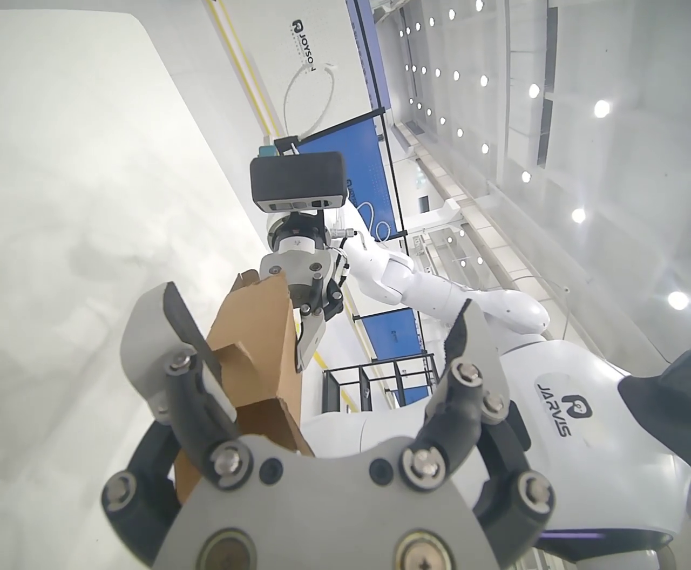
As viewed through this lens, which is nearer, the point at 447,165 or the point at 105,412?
the point at 105,412

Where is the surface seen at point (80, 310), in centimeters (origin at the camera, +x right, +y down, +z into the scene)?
(-26.3, 2.2, 25.7)

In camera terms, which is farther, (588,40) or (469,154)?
(469,154)

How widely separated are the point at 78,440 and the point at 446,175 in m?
7.250

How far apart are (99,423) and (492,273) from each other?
6.201 meters

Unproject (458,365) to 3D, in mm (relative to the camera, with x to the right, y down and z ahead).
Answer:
(41, 25, 83)

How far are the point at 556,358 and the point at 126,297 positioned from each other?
0.609m

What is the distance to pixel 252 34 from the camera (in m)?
2.175

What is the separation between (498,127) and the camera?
175.96 inches

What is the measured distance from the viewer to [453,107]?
5.479 m

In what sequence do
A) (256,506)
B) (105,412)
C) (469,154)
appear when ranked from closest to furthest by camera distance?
(256,506) → (105,412) → (469,154)

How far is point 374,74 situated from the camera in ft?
7.657

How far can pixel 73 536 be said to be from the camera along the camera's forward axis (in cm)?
19.7

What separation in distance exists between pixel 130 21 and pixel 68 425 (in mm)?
604

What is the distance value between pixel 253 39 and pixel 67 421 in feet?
10.272

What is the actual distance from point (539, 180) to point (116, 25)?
5.469 meters

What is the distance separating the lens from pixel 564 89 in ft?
10.273

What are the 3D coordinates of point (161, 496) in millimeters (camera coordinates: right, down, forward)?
(-44, 54, 63)

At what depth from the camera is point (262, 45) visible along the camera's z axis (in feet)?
7.315

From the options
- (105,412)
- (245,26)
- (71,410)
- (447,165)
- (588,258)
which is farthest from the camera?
(447,165)

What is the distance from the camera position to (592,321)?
143.77 inches

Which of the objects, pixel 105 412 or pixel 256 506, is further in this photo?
pixel 105 412

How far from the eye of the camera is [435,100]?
5.778 meters
